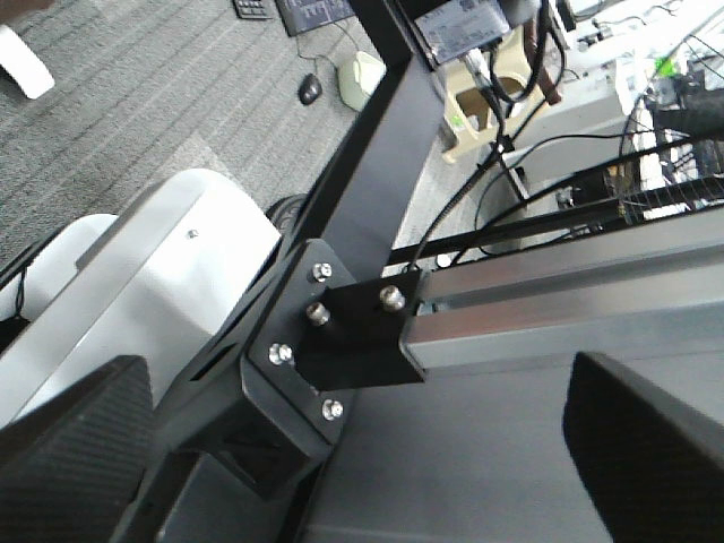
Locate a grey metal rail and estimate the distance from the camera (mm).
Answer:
(566,307), 184 mm

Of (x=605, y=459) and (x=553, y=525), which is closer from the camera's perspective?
(x=605, y=459)

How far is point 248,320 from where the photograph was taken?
0.828ft

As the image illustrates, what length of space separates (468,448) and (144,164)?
0.970 metres

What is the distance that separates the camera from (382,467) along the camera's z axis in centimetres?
31.2

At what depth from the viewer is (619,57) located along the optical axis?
8.611 feet

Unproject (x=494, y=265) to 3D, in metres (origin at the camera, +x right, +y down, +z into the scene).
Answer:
(0.053, 0.007, 0.219)

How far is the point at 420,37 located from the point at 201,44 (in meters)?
1.005

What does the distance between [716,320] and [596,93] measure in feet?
8.646

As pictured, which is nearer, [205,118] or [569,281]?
[569,281]

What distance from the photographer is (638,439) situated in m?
0.095

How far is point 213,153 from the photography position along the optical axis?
1.240 metres

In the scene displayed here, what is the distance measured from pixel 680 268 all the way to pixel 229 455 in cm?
21.1

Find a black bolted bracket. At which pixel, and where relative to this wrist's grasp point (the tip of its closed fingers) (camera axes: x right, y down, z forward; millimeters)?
(352, 328), offset (-3, 3, 116)

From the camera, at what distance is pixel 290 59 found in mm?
1550

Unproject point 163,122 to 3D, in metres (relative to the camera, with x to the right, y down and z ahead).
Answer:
(-0.404, -0.255, 1.154)

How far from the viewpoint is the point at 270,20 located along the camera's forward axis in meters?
1.511

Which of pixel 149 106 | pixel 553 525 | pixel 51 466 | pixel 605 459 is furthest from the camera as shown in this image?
pixel 149 106

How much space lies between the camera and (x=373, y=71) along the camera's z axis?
1752 mm
